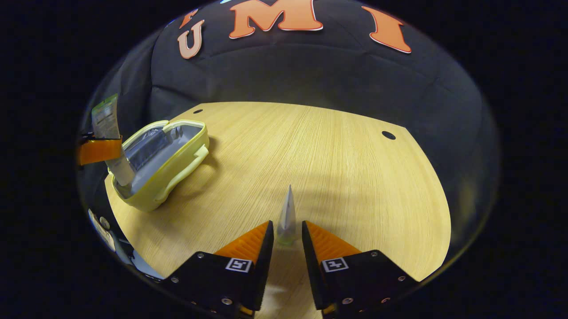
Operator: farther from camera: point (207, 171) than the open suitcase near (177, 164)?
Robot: yes
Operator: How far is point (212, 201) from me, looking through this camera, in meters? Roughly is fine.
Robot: about 0.23 meters
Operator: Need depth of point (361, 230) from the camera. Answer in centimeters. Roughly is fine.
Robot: about 19 centimeters
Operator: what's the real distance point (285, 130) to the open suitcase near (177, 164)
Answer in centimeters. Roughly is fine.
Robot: about 31 centimeters
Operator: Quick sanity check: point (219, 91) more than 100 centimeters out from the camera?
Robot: no
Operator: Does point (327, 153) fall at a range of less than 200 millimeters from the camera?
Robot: no
